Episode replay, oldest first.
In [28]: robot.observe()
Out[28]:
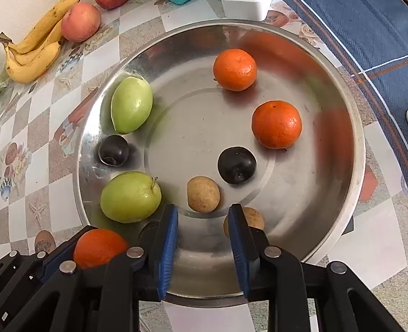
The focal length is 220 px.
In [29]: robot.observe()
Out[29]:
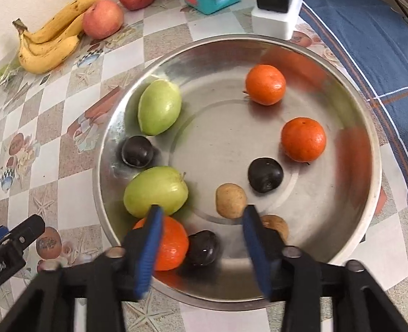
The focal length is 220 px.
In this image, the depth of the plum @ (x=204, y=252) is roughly one hundred forty-four millimetres.
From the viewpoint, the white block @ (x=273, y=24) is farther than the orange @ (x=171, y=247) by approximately seventy-three millimetres.
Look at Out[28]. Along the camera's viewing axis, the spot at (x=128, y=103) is one hundred seventy-five millimetres out.
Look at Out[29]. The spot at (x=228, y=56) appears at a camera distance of two hundred millimetres.
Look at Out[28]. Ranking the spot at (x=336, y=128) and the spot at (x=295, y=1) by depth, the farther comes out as the spot at (x=295, y=1).
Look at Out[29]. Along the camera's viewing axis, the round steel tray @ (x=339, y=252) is one hundred twelve millimetres out.
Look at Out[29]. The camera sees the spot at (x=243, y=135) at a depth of one hundred eighty-eight millimetres.
